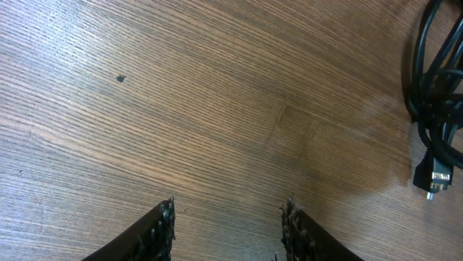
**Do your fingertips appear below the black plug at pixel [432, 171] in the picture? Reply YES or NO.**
YES

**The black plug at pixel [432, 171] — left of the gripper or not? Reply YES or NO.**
NO

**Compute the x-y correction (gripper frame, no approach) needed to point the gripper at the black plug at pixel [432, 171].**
right: 7.8 in, then down: 2.5 in

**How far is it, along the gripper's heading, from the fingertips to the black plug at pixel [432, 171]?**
4.6 in

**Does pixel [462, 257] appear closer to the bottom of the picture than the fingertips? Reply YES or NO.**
YES

